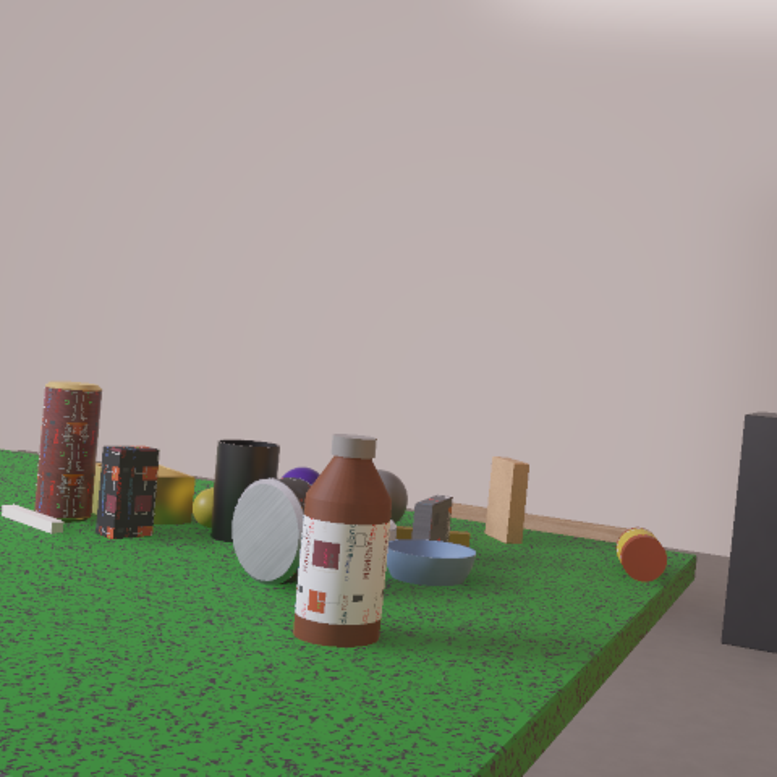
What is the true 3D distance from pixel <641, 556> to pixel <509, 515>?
183 mm.
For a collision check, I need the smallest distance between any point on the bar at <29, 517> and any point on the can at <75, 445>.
9 mm.
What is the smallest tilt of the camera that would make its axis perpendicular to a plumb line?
2°.
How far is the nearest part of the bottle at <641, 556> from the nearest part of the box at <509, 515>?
111 mm.
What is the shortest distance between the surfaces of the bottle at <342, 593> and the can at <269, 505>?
82 mm.
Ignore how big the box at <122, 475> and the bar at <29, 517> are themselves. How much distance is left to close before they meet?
29 mm.
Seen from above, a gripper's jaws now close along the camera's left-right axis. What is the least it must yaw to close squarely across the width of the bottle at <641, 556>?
7°.
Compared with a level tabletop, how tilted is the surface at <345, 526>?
89°.
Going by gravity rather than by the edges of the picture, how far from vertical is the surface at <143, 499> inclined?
0°.
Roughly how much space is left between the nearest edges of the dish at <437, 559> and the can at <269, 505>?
75 mm.
